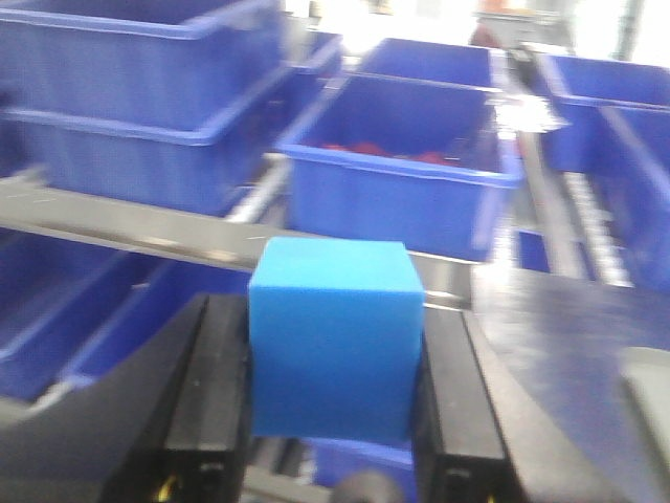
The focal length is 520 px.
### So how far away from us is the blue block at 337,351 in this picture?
Approximately 10.3 cm

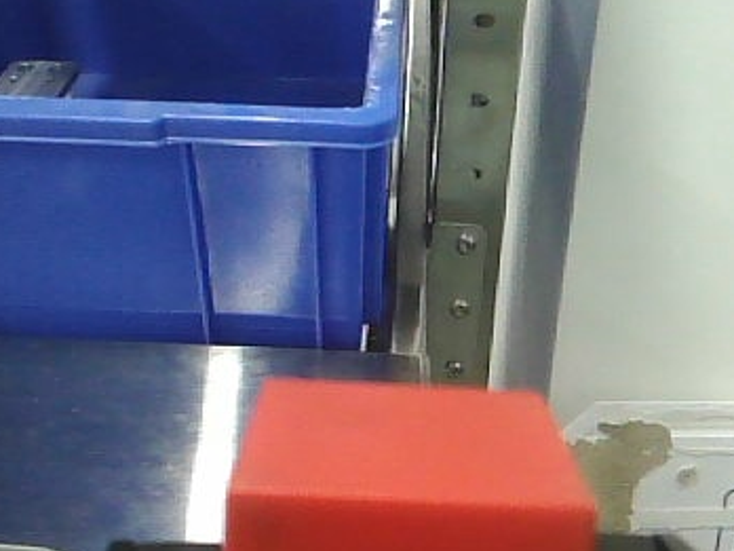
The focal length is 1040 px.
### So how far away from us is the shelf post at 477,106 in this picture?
Approximately 63.9 cm

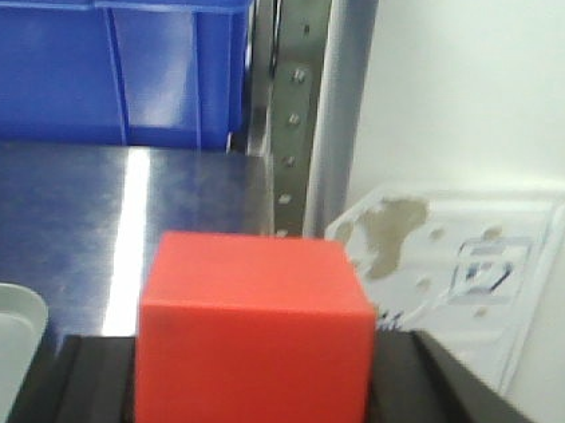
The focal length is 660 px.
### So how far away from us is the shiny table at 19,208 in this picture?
Approximately 47.1 cm

